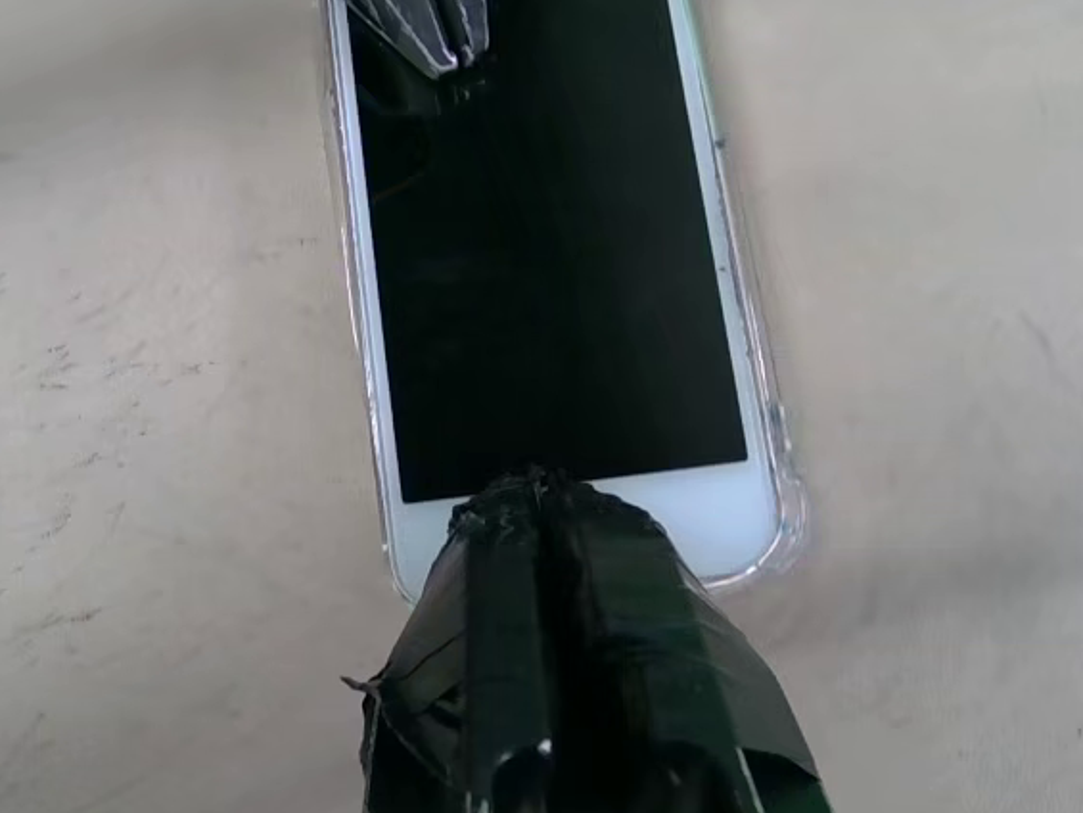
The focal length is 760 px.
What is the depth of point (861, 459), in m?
0.12
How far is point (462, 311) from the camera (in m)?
0.11
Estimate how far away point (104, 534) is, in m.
0.12
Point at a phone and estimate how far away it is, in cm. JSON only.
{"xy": [556, 317], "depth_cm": 11.2}
